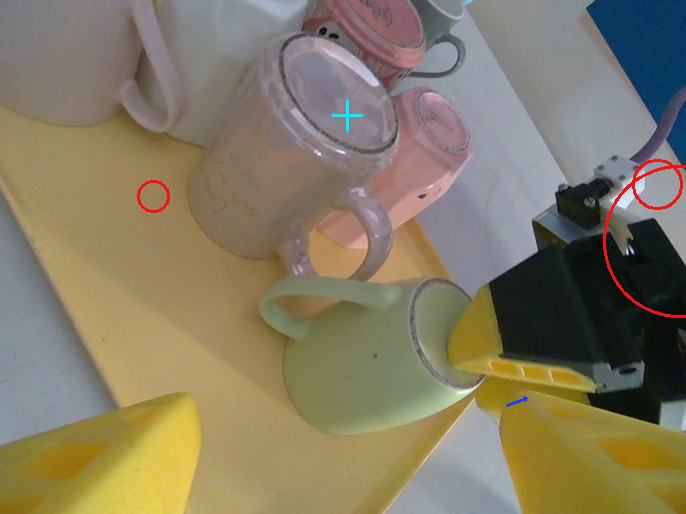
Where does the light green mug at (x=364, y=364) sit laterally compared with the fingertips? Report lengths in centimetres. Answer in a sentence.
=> The sideways correction needed to align the end effector with the light green mug at (x=364, y=364) is 0.9 cm right.
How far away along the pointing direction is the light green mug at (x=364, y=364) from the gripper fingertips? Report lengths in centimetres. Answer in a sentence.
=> Along where the gripper points, the separation between its tips and the light green mug at (x=364, y=364) is 10.4 cm.
